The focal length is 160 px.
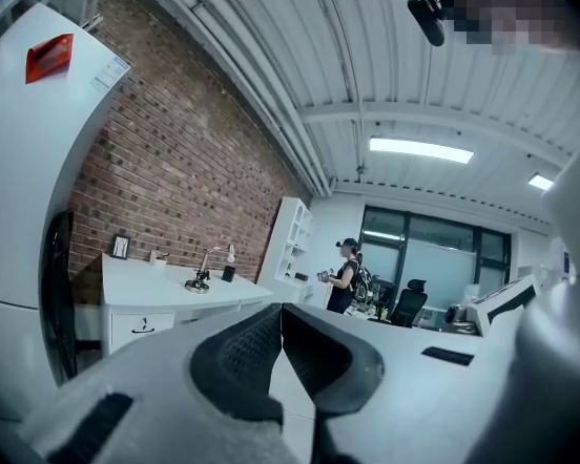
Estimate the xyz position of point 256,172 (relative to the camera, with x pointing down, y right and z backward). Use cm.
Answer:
(-70.8, -38.9, -178.6)

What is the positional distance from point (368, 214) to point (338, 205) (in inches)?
27.07

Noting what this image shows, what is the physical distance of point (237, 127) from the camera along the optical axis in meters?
1.378

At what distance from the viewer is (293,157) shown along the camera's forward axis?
7.475 feet

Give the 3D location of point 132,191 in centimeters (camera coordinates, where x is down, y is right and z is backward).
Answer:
(-25.7, -101.1, -73.7)

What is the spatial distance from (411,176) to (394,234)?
118.4 centimetres

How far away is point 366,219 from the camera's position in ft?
10.552

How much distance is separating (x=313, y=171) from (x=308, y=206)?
946mm

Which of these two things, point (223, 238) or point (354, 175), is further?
point (354, 175)

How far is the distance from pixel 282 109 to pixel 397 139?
130.2cm

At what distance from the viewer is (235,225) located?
166.8cm

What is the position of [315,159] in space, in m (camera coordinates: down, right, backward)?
(-1.055, 0.381, -2.163)

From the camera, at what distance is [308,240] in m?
3.018

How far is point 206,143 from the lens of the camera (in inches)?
44.72

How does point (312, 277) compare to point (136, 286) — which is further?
point (312, 277)

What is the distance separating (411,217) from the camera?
2.934 meters

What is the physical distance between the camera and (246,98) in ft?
4.434

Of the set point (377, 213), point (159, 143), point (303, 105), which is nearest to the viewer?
point (159, 143)

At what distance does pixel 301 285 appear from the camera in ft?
7.220

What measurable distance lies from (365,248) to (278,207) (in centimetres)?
198.8

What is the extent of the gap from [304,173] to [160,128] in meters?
2.204

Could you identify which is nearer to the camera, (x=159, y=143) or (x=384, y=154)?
(x=159, y=143)

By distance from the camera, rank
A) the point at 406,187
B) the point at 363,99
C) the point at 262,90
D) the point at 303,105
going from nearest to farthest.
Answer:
the point at 262,90 → the point at 363,99 → the point at 303,105 → the point at 406,187
